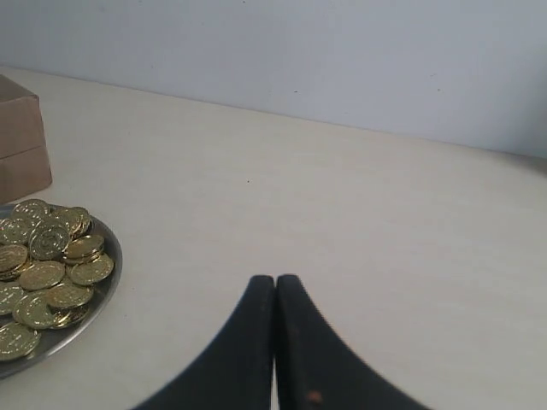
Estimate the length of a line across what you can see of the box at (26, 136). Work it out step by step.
Actual size: about 11.0 cm
Edge pixels: (26, 89), (26, 195)
Apparent size = 195 - 89 = 106 px
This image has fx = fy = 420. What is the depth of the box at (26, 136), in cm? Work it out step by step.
Distance from the camera = focal length * actual size / apparent size = 420 * 11.0 / 106 = 43.6 cm
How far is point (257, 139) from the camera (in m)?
0.59
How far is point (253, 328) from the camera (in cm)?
8.6
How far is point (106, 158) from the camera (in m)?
0.51
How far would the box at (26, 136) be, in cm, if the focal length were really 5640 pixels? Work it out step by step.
Distance from the camera = focal length * actual size / apparent size = 5640 * 11.0 / 106 = 585.3 cm
